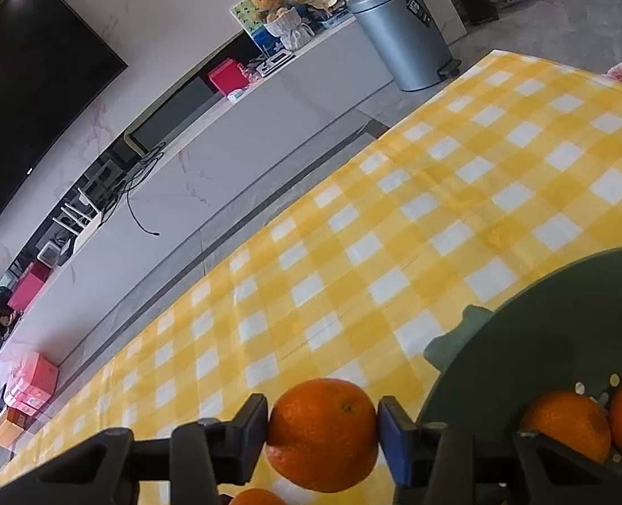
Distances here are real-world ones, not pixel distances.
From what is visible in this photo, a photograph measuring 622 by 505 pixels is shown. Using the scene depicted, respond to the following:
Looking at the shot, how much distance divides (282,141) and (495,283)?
140.8 cm

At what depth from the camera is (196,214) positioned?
161.6 cm

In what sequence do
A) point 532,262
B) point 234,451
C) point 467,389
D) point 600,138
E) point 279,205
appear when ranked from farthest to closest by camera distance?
point 279,205 > point 600,138 > point 532,262 > point 467,389 > point 234,451

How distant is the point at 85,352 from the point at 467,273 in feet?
5.893

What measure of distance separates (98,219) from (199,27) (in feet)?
2.908

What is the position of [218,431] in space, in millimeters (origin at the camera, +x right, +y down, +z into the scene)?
(-23, 43, 96)

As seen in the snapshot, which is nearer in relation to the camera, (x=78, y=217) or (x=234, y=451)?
(x=234, y=451)

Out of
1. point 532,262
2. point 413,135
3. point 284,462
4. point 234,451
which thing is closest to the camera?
point 234,451

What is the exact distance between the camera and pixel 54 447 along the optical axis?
469 millimetres

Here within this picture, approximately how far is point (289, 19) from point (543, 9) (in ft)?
3.462

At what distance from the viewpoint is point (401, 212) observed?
1.184 feet

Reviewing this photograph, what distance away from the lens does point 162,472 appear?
0.080 m

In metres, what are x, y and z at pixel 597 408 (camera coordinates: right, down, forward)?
(0.124, 0.063, 0.142)

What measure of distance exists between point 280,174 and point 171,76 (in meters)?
0.637

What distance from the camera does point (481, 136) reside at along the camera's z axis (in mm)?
368

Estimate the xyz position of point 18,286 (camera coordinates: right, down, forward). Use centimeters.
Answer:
(-141.1, 11.6, 167.9)

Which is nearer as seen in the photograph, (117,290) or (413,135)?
(413,135)

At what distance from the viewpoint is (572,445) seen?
135 mm

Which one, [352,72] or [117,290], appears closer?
[352,72]

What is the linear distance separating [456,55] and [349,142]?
57.7cm

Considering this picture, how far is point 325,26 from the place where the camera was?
150.7cm

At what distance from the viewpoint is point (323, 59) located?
1.448 meters

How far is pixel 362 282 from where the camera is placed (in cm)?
33.3
